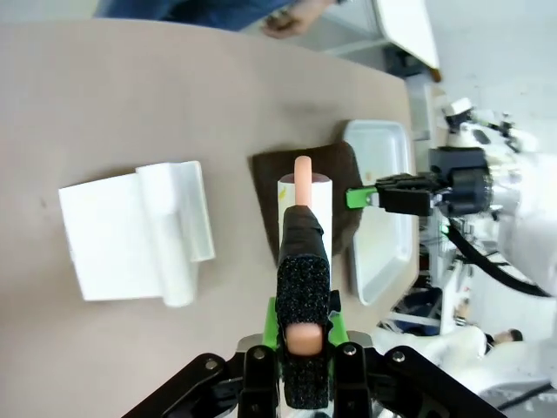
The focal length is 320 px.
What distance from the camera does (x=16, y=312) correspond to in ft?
0.636

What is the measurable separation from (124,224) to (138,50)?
179 mm

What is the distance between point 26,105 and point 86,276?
0.522ft

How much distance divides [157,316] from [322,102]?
40.9 cm

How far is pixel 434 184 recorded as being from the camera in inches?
13.45

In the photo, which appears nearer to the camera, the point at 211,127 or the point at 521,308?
the point at 211,127

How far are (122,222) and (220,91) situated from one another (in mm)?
203

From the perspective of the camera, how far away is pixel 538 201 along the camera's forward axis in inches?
11.69

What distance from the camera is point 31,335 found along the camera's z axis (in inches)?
7.97

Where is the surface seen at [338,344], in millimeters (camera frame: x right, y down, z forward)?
(21, 45, 102)

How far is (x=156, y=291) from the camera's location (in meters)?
0.239

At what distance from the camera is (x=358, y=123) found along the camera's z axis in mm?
546

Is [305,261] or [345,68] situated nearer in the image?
[305,261]

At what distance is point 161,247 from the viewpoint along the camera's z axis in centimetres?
21.8

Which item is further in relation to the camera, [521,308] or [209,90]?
[521,308]

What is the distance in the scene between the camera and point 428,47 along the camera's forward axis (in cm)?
108.9

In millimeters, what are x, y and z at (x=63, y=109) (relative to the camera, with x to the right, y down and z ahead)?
(-189, -92, 223)
